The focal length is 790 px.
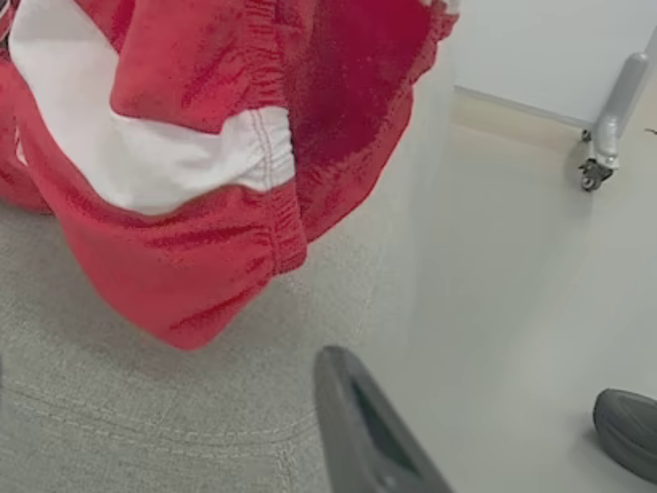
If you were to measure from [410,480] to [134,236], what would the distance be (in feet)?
0.65

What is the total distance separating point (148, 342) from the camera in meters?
0.34

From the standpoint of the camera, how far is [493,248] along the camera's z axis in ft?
4.64

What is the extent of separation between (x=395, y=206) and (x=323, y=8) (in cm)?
25.3

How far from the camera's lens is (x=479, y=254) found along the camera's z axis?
4.516ft

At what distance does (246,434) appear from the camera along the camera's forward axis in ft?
1.10

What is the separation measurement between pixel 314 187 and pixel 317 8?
0.06m

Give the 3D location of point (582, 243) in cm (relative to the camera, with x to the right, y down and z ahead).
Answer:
(45.6, 0.2, 154.1)

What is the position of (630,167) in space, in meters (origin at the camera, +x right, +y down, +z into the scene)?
(0.697, -0.174, 2.024)

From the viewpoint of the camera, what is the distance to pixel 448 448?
2.944ft

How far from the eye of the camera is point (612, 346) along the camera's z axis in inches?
48.20

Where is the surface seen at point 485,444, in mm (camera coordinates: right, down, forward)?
(183, 232, 930)

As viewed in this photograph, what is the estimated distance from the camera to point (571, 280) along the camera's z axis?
1.38 meters

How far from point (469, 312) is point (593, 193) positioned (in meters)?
0.71

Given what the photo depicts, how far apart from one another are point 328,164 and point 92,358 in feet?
0.43

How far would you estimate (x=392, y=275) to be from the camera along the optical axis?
1.571 ft

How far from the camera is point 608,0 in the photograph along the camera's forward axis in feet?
6.06

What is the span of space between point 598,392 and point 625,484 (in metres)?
0.18
